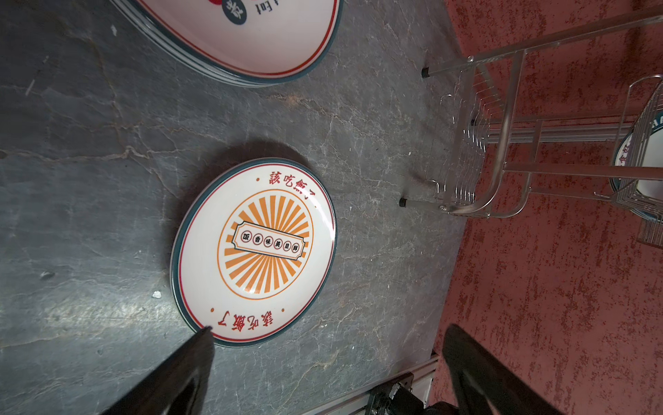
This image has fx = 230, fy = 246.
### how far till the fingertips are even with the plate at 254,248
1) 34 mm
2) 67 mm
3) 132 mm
3

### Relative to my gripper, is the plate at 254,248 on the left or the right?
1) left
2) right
1

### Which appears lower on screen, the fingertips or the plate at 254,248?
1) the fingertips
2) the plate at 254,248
1

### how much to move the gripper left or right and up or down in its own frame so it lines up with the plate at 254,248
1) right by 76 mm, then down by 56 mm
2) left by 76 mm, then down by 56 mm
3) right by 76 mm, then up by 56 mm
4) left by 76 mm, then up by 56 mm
2

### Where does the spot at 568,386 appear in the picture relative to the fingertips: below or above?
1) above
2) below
2

